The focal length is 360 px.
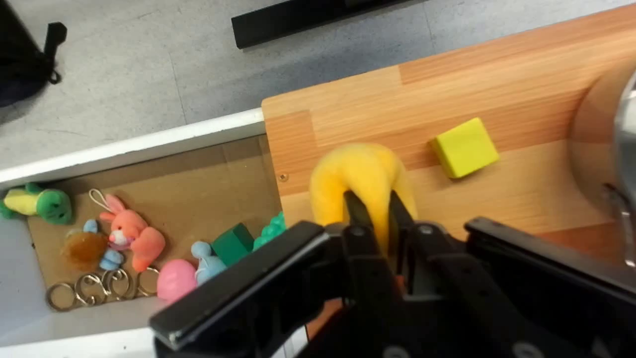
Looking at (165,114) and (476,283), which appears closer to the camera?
(476,283)

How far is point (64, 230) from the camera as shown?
0.42 meters

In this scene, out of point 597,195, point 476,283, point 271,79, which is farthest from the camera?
point 271,79

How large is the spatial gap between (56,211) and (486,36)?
81.9cm

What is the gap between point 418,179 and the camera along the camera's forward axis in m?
0.26

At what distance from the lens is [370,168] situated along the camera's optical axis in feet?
0.54

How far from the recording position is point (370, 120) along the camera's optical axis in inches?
10.49

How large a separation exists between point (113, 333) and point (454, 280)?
34.2 centimetres

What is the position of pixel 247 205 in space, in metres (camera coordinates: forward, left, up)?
(0.390, 0.074, -0.029)

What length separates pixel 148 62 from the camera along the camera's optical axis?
0.91 m

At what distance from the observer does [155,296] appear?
1.390 ft

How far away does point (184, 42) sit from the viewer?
0.89 m

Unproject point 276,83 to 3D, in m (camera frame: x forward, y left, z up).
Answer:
(0.855, 0.096, 0.223)

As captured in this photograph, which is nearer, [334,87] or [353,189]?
[353,189]

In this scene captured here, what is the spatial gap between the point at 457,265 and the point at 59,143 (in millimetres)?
1122

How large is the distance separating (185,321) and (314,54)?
820 mm

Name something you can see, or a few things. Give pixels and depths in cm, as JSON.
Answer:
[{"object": "wooden counter", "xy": [497, 90], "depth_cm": 25.1}, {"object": "sink", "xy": [190, 176], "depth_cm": 38.8}, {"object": "yellow plushie", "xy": [343, 176], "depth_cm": 17.2}]

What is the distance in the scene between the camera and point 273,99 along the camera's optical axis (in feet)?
0.92
